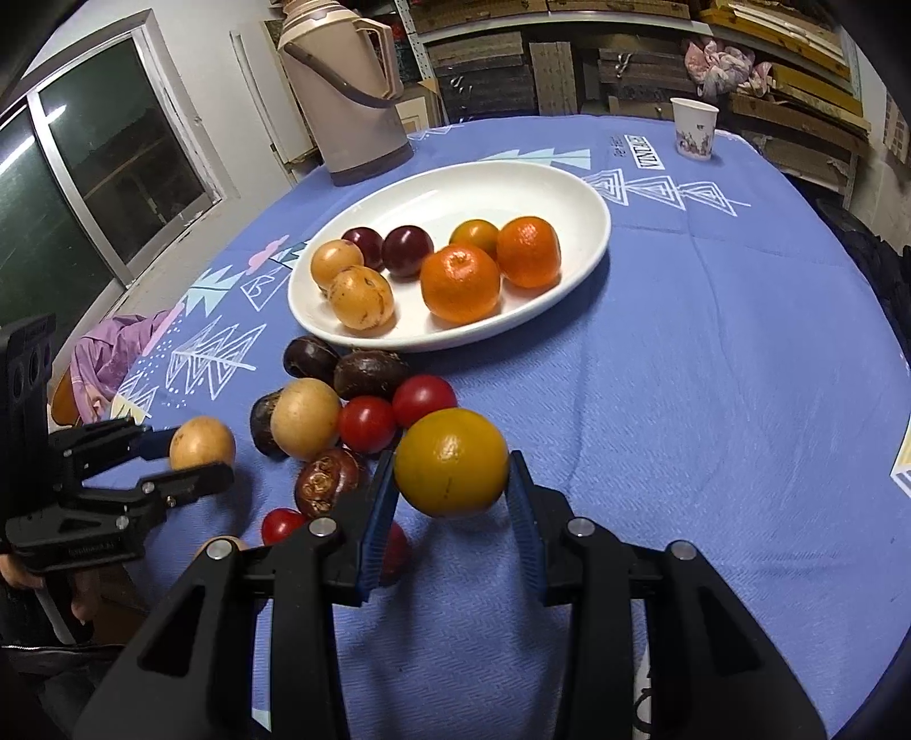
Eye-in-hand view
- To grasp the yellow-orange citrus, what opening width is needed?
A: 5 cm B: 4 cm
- B
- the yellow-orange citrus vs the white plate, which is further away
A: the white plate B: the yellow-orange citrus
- A
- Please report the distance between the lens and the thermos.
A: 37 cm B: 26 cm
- A
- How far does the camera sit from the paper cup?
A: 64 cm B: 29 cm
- B
